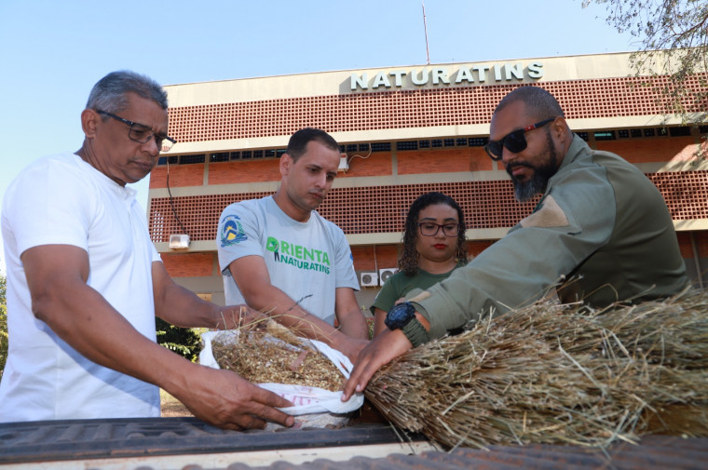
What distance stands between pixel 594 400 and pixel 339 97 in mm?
18176

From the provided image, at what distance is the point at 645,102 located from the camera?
57.2 ft

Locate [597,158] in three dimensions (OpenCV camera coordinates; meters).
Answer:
(1.05, -0.33, 2.07)

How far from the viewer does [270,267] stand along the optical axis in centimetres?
286

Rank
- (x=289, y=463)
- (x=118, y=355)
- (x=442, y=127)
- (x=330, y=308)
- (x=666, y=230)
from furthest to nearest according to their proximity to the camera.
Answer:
(x=442, y=127) → (x=330, y=308) → (x=666, y=230) → (x=118, y=355) → (x=289, y=463)

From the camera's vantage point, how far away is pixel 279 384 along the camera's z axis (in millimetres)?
1618

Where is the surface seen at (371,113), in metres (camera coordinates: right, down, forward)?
(0.65, -4.63, 18.19)

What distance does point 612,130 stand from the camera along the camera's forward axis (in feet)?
61.3

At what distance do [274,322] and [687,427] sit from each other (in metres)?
1.38

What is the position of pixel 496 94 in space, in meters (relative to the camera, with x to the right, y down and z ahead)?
(5.30, -5.25, 17.89)

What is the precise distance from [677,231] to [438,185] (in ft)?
28.9

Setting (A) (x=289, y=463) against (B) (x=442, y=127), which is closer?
(A) (x=289, y=463)

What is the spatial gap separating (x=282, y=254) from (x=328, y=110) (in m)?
16.2

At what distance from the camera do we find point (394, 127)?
58.8 feet

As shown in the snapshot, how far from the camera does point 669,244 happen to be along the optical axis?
1.96 metres

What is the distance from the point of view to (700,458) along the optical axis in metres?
0.95

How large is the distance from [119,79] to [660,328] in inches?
90.4

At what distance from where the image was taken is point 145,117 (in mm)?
2156

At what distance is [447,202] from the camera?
389cm

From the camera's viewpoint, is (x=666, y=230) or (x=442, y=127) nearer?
(x=666, y=230)

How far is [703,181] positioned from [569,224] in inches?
781

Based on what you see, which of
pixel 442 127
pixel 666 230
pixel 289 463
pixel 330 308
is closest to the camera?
pixel 289 463
